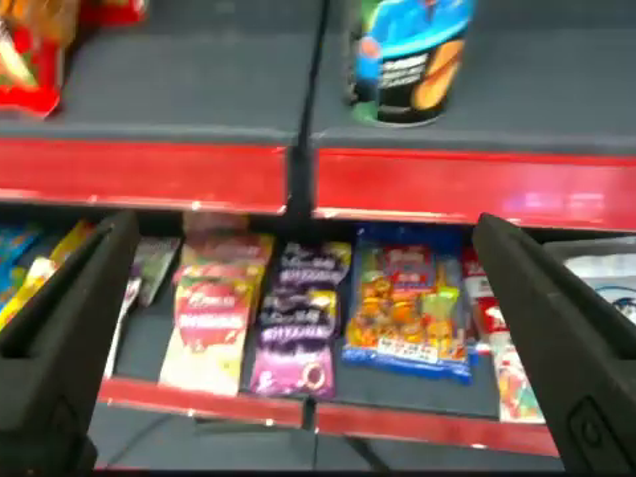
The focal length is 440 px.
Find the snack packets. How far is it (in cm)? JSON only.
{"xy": [290, 318], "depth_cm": 62.6}
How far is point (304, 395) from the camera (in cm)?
55.8
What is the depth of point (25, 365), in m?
0.076
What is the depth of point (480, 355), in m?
0.579
